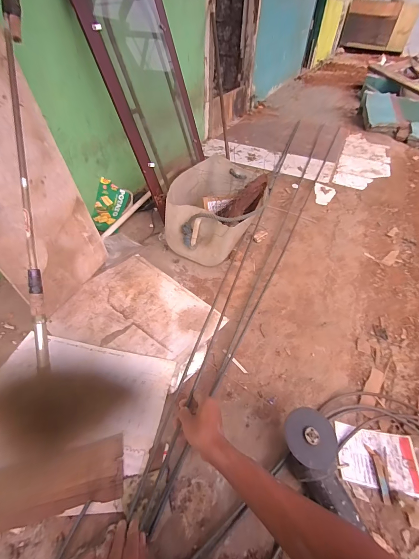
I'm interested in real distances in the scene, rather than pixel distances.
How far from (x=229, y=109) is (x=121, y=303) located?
1.833 metres

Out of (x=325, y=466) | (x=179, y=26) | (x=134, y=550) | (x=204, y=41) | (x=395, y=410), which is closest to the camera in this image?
(x=134, y=550)

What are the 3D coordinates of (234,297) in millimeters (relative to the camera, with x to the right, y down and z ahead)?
(79, 56, 858)

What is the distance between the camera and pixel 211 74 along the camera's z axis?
1583 mm

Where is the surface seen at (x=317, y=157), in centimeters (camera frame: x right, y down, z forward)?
(64.6, -73.2, 162.5)

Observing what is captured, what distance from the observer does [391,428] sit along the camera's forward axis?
622 millimetres

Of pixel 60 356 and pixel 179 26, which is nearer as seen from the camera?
pixel 60 356

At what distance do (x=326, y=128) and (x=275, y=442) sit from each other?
2.143 metres

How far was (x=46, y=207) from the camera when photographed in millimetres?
732

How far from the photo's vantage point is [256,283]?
2.985ft

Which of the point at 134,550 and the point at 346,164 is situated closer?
the point at 134,550

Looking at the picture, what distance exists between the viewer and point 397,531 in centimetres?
50.2

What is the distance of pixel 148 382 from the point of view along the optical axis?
0.647 metres

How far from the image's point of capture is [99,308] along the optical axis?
0.811 metres

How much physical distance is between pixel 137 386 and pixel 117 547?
29.3 cm

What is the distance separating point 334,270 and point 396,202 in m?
0.692

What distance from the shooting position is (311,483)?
503 millimetres

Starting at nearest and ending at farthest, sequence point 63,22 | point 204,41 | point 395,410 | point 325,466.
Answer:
point 325,466 < point 395,410 < point 63,22 < point 204,41

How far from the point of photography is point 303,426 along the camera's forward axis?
0.517 meters

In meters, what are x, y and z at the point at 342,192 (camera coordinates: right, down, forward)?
(0.671, -0.439, 1.362)

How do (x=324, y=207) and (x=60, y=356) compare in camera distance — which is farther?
(x=324, y=207)

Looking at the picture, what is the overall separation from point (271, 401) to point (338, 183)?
1.203 m

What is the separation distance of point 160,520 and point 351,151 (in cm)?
203.3
